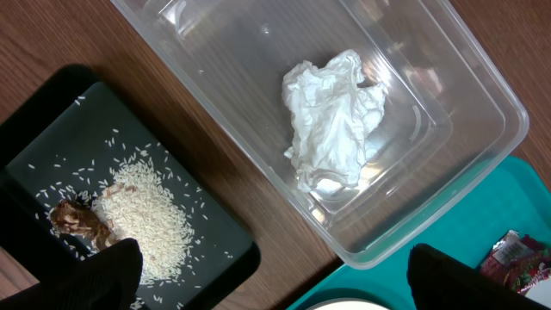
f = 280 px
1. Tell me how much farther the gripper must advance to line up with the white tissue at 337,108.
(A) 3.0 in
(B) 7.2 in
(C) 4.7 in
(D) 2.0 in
(B) 7.2 in
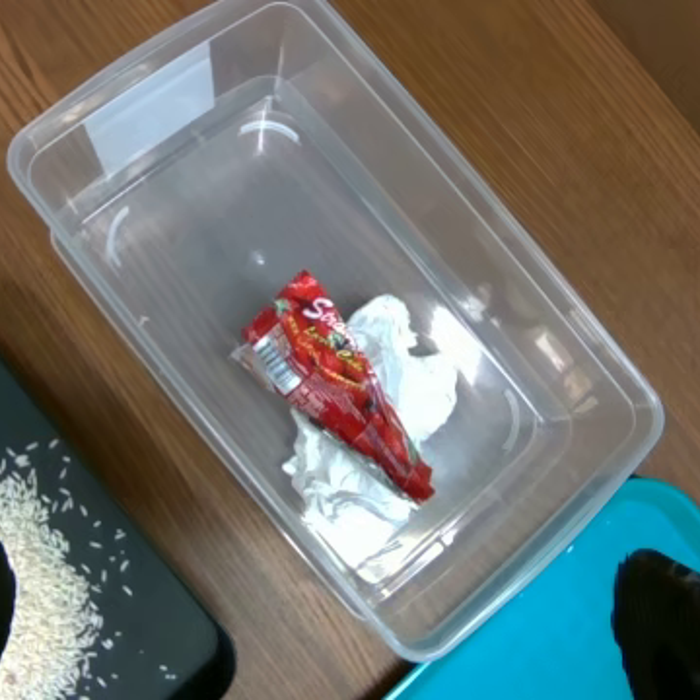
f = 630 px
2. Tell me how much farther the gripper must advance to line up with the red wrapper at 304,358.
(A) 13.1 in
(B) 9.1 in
(B) 9.1 in
